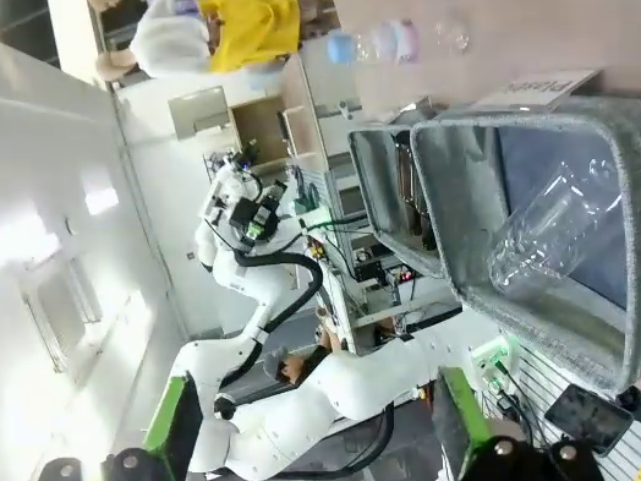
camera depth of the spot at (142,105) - 4881mm.
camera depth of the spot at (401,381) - 831mm.
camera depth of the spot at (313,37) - 2263mm.
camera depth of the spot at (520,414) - 804mm.
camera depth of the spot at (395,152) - 779mm.
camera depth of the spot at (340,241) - 2048mm.
